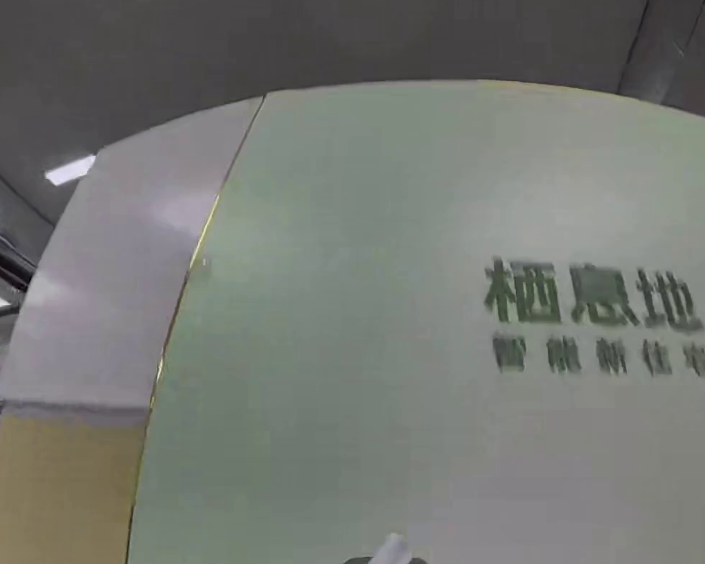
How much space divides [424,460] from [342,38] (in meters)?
4.328

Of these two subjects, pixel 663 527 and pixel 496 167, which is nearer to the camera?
pixel 663 527

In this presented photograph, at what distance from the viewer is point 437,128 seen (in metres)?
0.684

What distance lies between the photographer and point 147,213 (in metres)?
0.716

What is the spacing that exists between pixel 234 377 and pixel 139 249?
0.350 m

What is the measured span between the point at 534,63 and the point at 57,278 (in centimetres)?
451.3

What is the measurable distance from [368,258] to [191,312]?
0.828 feet

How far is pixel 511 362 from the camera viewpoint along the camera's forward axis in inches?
16.70

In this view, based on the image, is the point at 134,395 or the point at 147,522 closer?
the point at 147,522

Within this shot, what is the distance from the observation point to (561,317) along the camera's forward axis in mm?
446

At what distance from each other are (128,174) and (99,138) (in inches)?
206.75

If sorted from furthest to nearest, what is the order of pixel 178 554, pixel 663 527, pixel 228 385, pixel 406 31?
pixel 406 31
pixel 228 385
pixel 178 554
pixel 663 527

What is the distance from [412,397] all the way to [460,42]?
14.006 feet

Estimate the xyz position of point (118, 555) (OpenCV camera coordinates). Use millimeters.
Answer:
(-302, 312, 370)

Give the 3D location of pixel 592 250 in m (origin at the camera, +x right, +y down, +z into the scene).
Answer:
(0.320, -0.058, 0.496)

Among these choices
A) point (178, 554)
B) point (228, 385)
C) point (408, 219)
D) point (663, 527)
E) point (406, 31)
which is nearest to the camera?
point (663, 527)

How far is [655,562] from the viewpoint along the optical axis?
26.6 centimetres

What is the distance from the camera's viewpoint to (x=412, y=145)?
0.664 meters

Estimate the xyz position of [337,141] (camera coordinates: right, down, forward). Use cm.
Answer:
(-2.9, -25.0, 70.1)

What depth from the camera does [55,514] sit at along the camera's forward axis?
417mm

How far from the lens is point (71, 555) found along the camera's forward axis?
0.379 m

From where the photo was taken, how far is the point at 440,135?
67.1 cm
